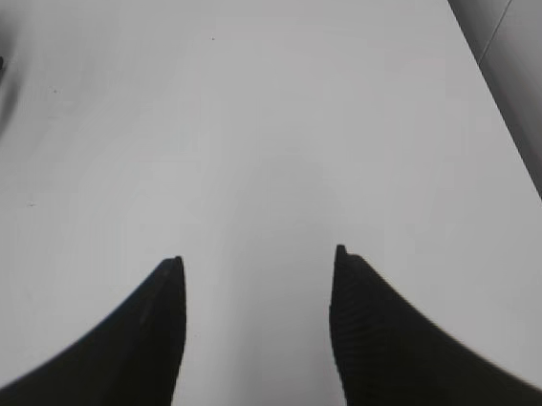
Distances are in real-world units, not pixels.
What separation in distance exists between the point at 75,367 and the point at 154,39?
487mm

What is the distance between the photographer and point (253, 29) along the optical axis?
1.713ft

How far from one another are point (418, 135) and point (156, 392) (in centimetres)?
39.4

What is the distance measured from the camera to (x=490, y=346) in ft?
1.08

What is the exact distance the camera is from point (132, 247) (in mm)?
369

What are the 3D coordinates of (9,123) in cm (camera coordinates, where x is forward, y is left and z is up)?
(43.1, 24.2, 7.3)

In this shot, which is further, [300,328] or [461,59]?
[461,59]

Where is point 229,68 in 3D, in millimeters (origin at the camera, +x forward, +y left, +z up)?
(485, 43, 141)

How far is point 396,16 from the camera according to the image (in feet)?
1.77

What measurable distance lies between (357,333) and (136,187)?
0.33 meters

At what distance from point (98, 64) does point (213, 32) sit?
128mm

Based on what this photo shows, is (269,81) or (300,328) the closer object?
(300,328)

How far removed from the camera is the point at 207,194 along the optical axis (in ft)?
1.31

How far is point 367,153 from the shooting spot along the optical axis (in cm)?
42.6

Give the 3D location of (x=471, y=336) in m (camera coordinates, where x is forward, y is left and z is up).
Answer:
(0.334, -0.140, -0.093)

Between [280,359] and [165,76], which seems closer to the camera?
[280,359]

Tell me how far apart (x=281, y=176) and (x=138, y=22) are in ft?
0.85

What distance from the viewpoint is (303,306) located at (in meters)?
0.35

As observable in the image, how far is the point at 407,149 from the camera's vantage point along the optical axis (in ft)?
1.41

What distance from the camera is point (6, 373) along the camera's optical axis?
315mm

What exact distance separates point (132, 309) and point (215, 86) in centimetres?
40.4
